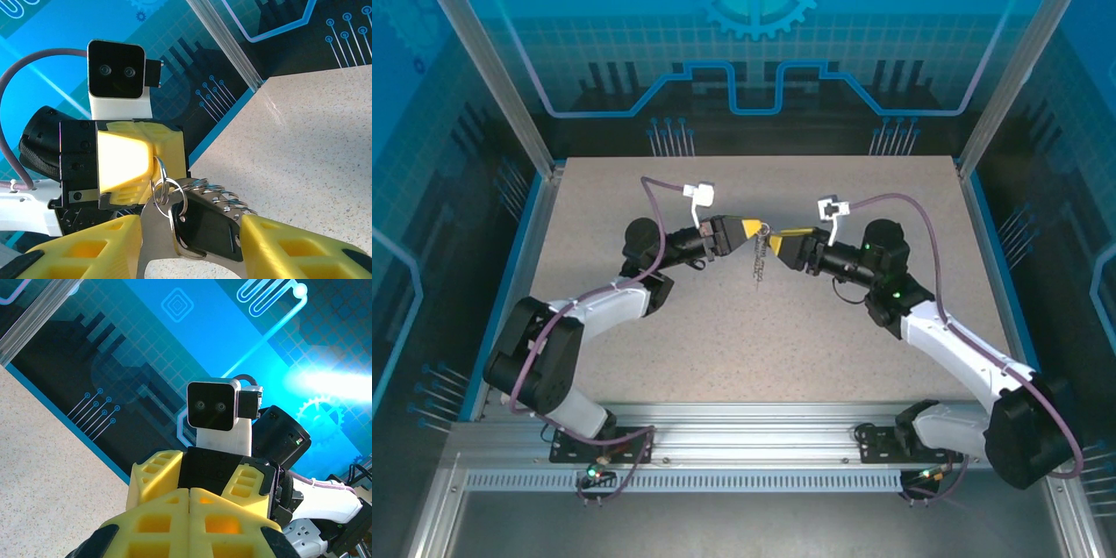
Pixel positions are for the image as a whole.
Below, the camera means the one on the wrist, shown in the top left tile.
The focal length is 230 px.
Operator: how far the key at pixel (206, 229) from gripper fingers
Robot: 0.5 in
